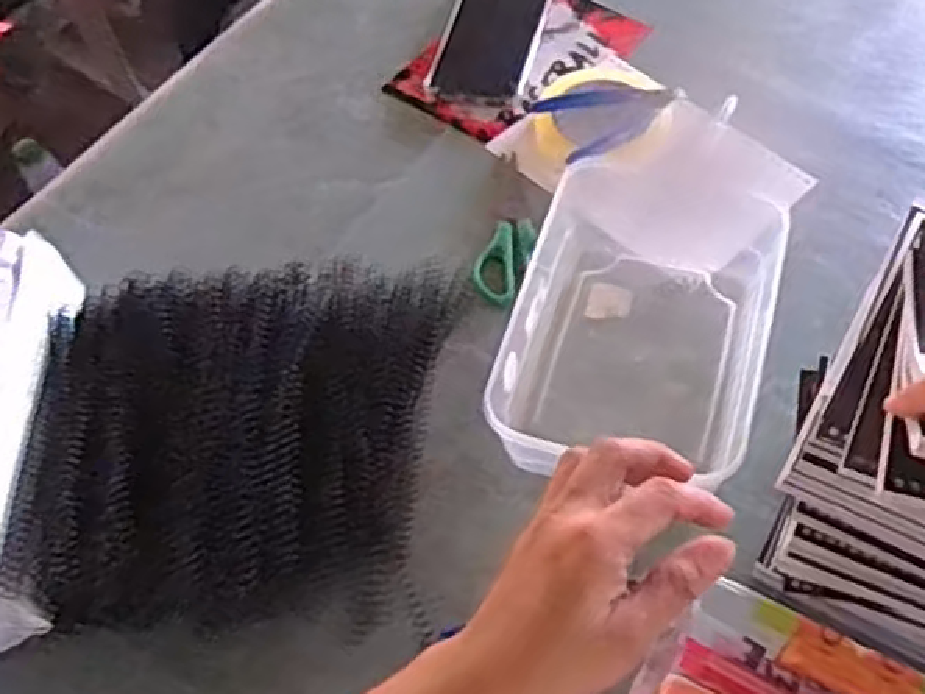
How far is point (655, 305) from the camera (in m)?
0.633
